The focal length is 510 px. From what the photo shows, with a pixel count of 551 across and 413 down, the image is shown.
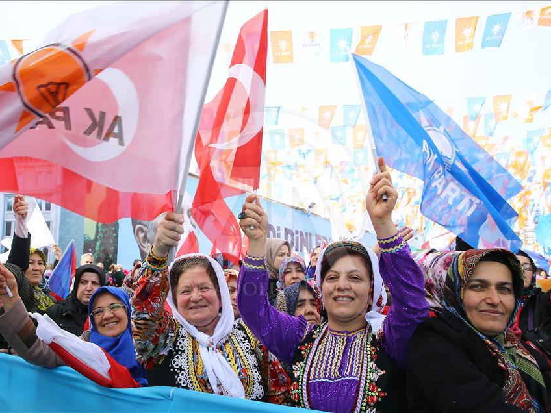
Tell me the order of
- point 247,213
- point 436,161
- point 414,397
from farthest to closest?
point 436,161
point 247,213
point 414,397

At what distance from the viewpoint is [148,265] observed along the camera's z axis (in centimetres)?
247

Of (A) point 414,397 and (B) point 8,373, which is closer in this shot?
(A) point 414,397

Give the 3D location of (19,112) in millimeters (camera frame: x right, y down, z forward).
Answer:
(-967, -355, 1906)

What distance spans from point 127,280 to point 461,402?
2.01 metres

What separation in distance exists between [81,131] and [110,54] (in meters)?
0.36

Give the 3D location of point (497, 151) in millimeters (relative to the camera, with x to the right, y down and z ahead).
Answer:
(6840, -1692, 15693)

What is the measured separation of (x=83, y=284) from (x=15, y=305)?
255cm

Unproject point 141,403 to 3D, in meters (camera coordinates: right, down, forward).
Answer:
(-0.58, 0.85, 2.18)

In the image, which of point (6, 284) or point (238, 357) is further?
point (238, 357)

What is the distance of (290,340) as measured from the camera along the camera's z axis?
2651 millimetres

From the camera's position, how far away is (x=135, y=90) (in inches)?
89.4

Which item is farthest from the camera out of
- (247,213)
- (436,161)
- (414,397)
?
(436,161)

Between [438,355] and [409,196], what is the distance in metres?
16.8

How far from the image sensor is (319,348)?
253 centimetres

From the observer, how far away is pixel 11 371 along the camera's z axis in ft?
8.53

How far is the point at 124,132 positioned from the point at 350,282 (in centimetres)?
131

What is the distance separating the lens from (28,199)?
8.30 m

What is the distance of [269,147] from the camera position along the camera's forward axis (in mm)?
13687

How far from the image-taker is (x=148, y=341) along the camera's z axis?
8.43ft

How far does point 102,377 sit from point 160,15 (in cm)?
168

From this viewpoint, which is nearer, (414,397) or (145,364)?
(414,397)

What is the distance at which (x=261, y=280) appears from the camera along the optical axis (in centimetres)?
262
